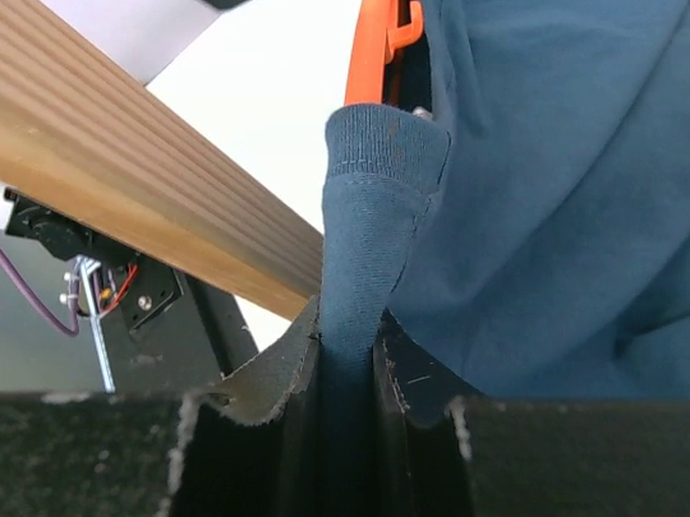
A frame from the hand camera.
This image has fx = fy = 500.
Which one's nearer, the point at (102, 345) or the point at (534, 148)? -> The point at (534, 148)
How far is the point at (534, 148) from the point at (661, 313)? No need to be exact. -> Approx. 104 mm
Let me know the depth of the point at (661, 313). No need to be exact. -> Approx. 245 mm
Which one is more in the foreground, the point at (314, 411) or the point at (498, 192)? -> The point at (314, 411)
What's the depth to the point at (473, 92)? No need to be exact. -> Approx. 262 mm
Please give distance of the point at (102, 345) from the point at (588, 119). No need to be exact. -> Approx. 504 mm
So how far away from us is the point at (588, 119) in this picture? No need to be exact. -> Approx. 250 mm
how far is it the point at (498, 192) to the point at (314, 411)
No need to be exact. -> Approx. 182 mm
